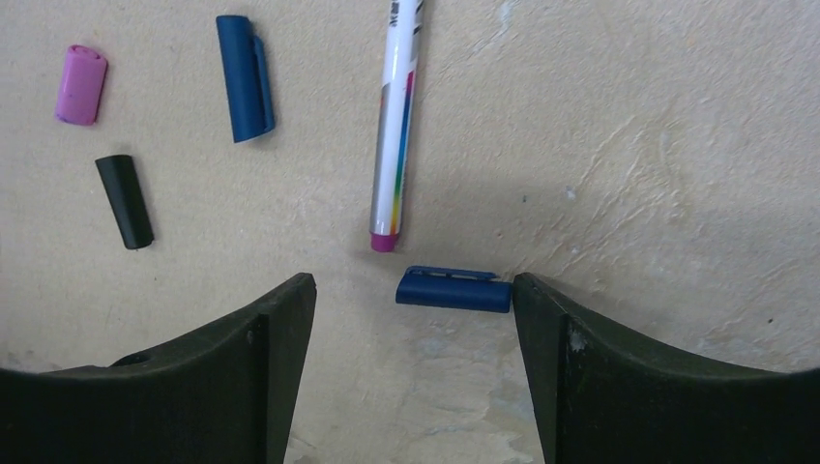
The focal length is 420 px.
the black cap at (115, 166) left-right relation to gripper ... left
tool tip to the white pen at (399, 28) along axis ... 4.4 cm
the black cap at (115, 166) depth along approach from the fingertips ... 5.0 cm
